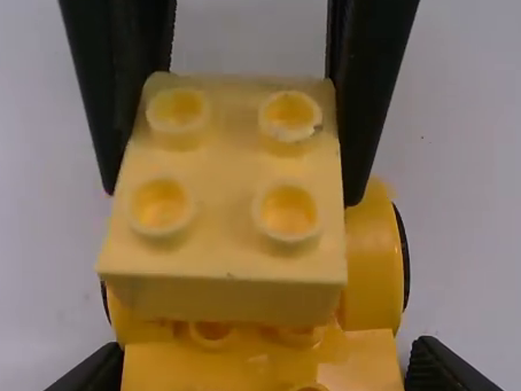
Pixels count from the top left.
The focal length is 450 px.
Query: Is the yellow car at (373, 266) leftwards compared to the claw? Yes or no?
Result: No
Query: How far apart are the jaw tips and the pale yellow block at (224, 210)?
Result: Roughly 1.8 inches
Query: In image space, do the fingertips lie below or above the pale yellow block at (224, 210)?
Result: Below
